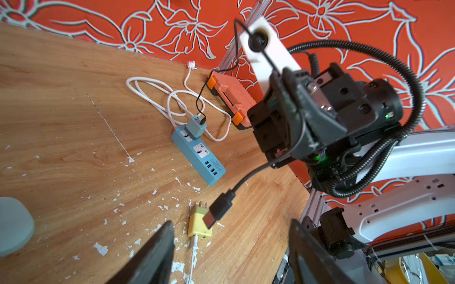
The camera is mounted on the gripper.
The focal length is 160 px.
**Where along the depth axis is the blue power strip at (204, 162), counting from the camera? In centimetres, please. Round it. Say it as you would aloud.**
Thirty-eight centimetres.

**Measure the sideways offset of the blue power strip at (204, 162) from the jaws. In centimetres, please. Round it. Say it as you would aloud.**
Six centimetres to the left.

